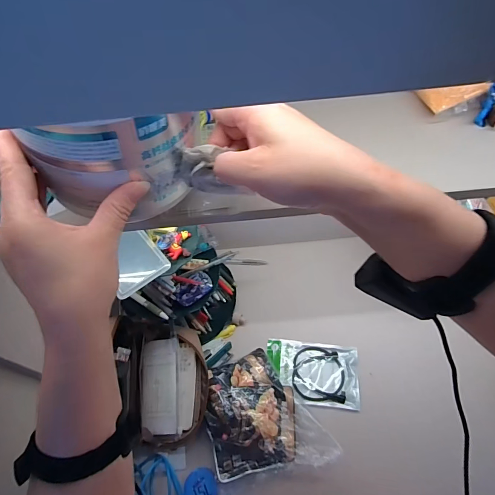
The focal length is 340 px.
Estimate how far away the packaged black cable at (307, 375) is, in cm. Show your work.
Edge pixels: (268, 358), (357, 370)
Real span ≈ 17.2 cm
Span in the image = √((357 - 268)² + (370 - 358)²) = 90 px
Depth = focal length × real span / span in the image = 340 × 17.2 / 90 = 65.0 cm
